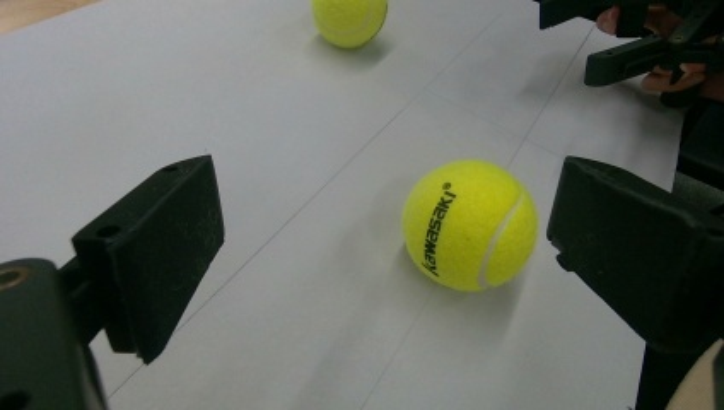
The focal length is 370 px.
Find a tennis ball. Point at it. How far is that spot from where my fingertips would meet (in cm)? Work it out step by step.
Where the fingertips would meet: pixel (377, 188), depth: about 10.8 cm
Tennis ball: pixel (468, 214), depth: about 16.4 cm
Ahead = object depth - fingertip depth = 16.4 - 10.8 = 5.6 cm
Right of the fingertips: about 4.3 cm
Down from the fingertips: about 0.9 cm
Total distance = sqrt(ahead^2 + right^2 + down^2) = sqrt(5.6^2 + 4.3^2 + 0.9^2) = 7.1 cm
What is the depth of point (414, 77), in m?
0.328
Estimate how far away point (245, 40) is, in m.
0.335
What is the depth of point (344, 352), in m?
0.181
